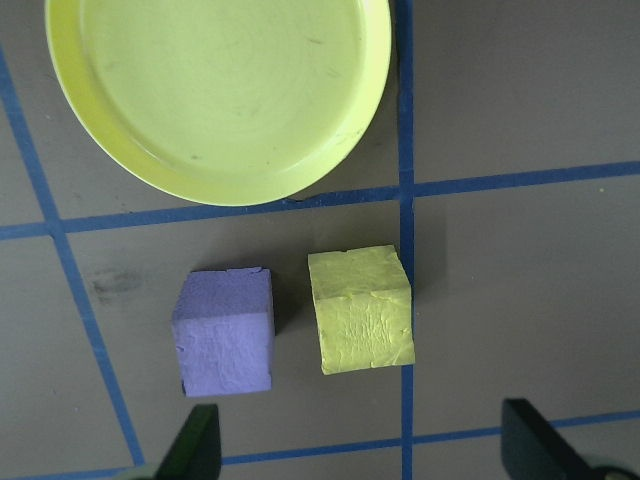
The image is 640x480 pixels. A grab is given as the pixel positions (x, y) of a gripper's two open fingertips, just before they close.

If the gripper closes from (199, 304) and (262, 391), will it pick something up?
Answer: No

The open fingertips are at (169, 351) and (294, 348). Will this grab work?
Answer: Yes

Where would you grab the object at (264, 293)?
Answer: [[171, 337], [292, 315]]

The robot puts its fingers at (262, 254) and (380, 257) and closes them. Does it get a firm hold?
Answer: No

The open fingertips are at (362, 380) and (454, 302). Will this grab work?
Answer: No

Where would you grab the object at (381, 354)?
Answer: [[301, 313], [417, 298]]

